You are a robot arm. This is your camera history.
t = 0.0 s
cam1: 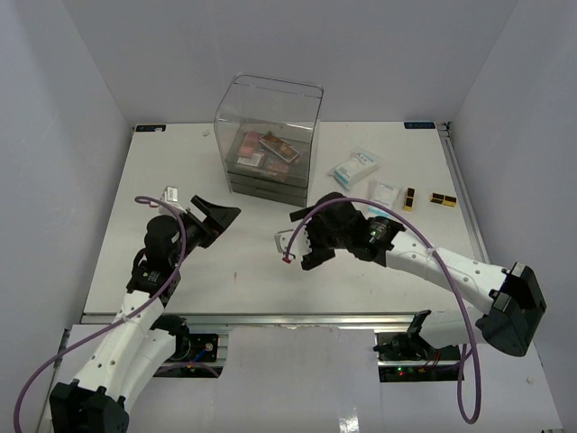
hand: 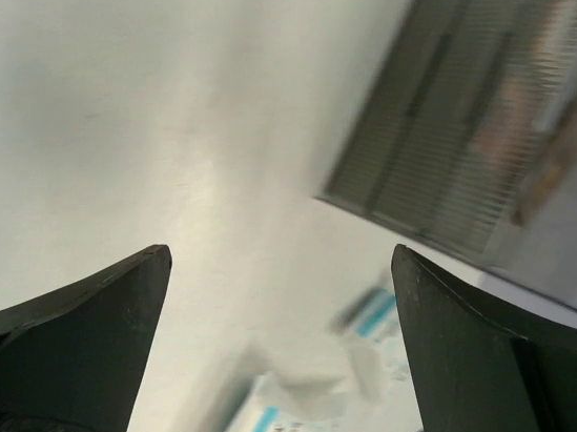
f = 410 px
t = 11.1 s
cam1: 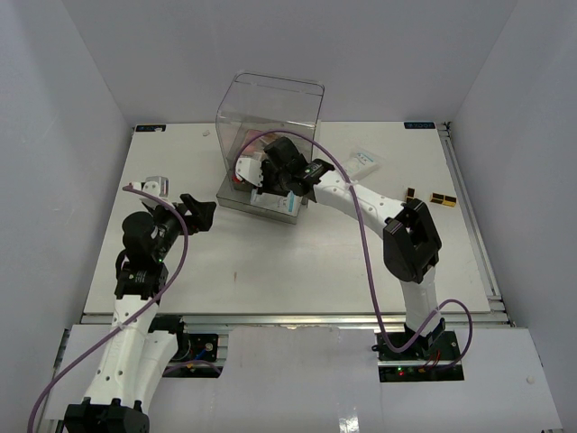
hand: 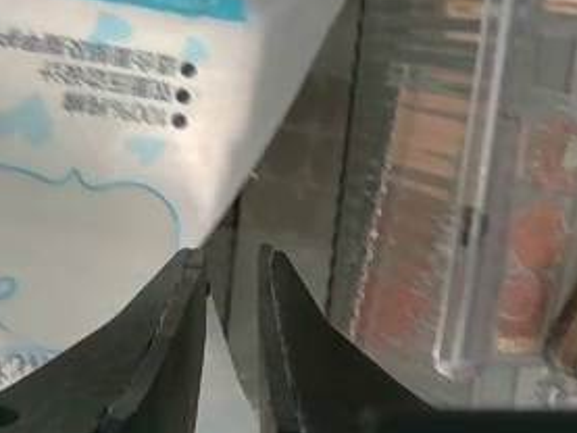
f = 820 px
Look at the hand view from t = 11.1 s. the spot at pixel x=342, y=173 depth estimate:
19 cm
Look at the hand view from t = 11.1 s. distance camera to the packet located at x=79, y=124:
15 cm
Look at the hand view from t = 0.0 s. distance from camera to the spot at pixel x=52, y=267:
25 cm
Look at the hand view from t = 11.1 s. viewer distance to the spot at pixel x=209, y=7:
16 cm
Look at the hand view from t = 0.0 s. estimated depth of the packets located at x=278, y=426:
36 cm
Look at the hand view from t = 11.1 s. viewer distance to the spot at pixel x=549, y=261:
20 cm
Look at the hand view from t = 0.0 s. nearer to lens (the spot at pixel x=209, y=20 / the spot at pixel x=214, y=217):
The spot at pixel x=209, y=20
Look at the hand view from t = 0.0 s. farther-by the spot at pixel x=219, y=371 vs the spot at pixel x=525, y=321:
27 cm
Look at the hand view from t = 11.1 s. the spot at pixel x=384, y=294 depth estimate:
18 cm
